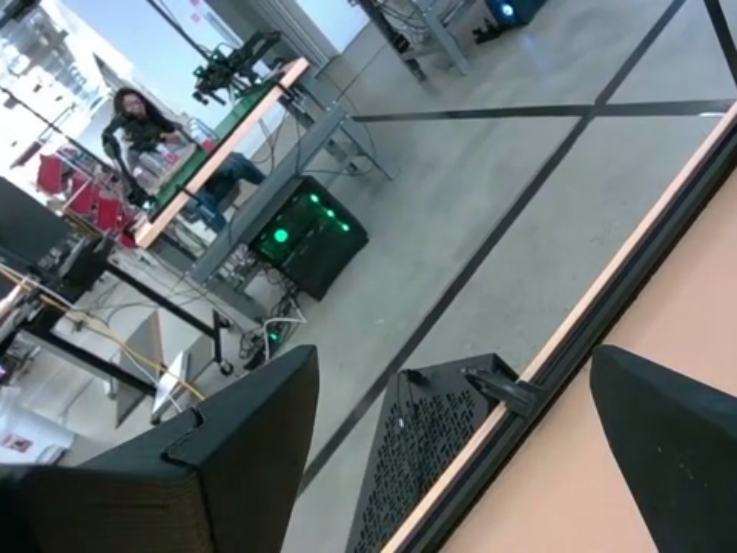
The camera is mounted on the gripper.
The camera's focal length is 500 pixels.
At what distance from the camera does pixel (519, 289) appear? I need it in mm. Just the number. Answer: 1523
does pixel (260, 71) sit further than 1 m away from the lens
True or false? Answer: true
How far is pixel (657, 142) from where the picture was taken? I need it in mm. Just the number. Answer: 1553
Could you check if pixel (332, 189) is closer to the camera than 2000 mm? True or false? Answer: false
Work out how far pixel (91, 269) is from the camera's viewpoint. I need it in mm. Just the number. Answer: 2454
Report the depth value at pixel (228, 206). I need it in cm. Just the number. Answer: 241.9
